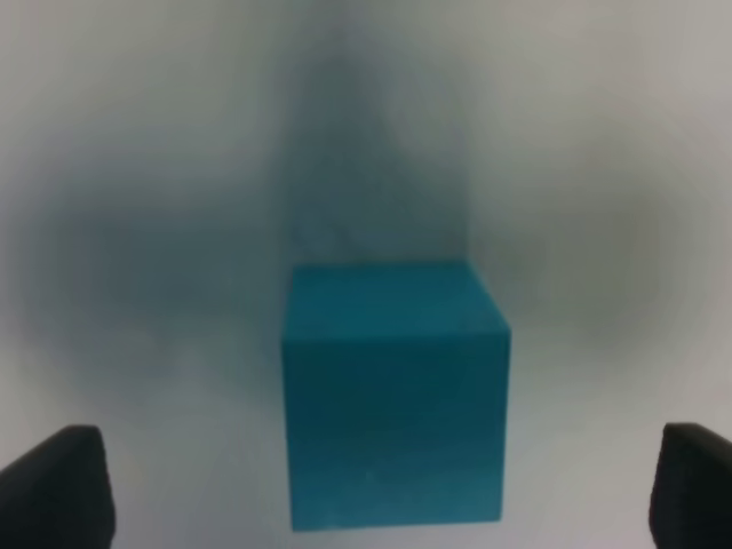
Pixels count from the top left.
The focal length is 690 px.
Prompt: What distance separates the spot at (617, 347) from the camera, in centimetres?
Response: It's about 16.8 cm away.

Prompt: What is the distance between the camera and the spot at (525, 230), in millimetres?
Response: Roughly 157 mm from the viewpoint.

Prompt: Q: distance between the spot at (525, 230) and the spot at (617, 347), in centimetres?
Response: Roughly 3.8 cm.

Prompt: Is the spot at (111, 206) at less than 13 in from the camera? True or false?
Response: True.

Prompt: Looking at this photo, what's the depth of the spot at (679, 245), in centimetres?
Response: 16.0 cm, roughly.

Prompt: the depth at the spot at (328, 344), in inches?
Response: 4.7 in or so.

